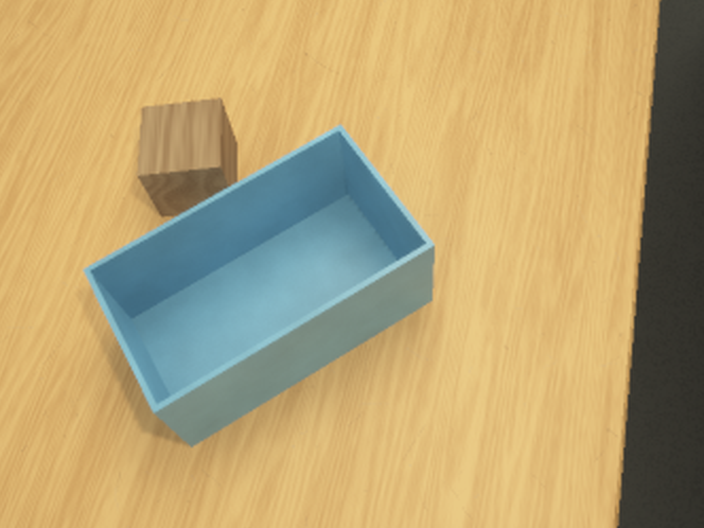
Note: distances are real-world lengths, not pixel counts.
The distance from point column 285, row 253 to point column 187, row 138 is 0.082m.
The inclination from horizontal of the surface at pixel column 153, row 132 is 0°.
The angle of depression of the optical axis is 64°.
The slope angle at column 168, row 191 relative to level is 90°.
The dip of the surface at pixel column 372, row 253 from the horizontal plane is 0°.
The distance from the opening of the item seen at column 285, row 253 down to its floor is 0.062m.
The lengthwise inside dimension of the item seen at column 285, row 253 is 0.139m.
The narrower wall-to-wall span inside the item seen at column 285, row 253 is 0.076m.
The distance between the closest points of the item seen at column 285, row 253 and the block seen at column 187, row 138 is 0.026m.
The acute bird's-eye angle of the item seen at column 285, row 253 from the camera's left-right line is 32°.
